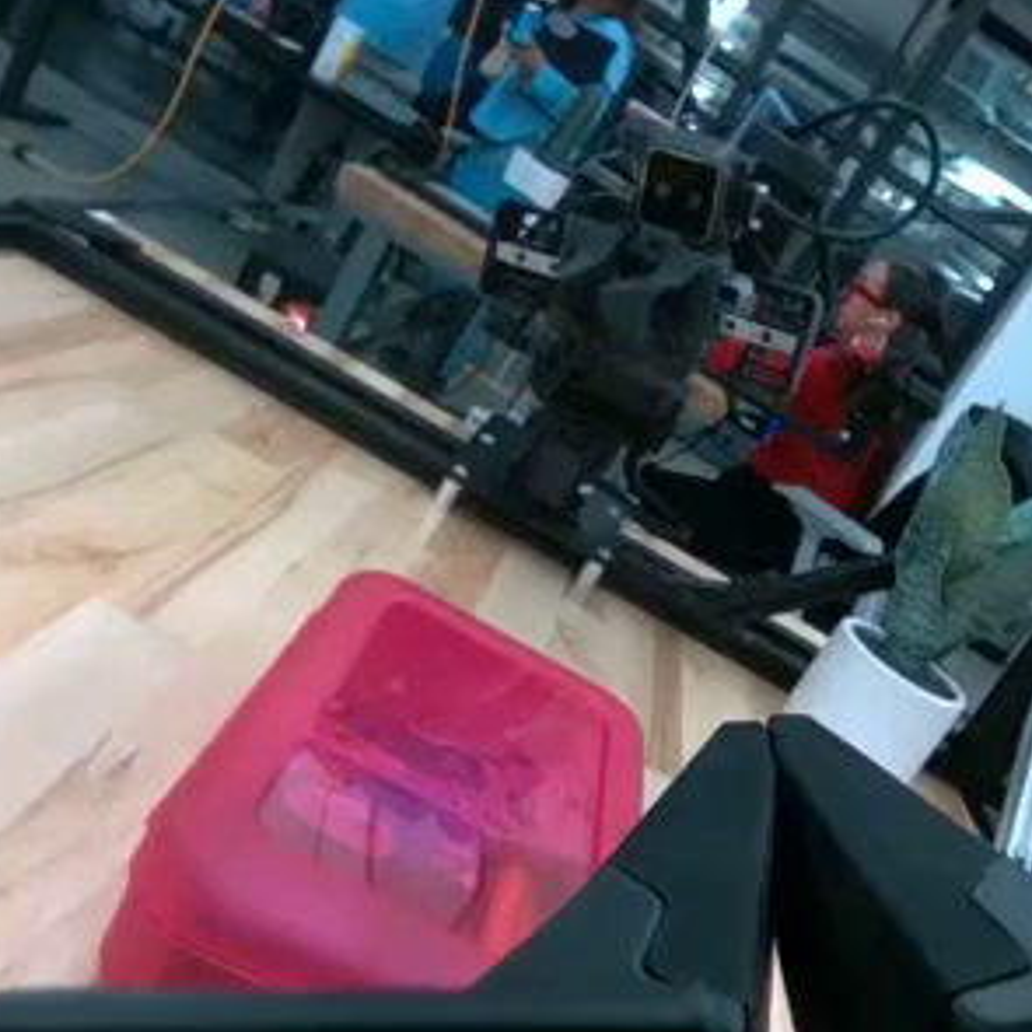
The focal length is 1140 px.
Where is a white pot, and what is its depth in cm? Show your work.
Pixel: (858, 697)
Endpoints: (817, 660), (941, 738)
Size in pixels = sqrt((941 - 817)**2 + (738 - 660)**2) = 146 px
Physical size ~ 9.2 cm
Distance from the camera = focal length * physical size / size in pixels = 1140 * 9.2 / 146 = 71.8 cm
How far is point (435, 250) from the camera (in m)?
1.90
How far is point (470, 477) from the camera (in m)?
0.75
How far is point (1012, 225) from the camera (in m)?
4.13
